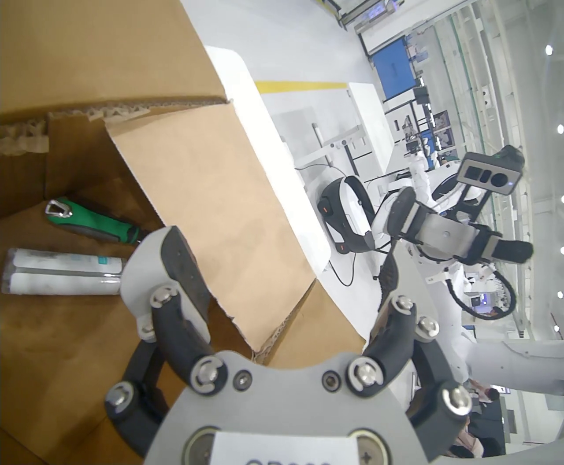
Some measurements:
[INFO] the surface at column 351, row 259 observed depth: 91.0 in
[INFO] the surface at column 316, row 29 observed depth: 113.9 in
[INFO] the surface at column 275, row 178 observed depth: 20.4 in
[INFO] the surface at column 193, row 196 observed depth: 7.0 in
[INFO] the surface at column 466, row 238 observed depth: 9.2 in
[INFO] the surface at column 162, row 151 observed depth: 6.4 in
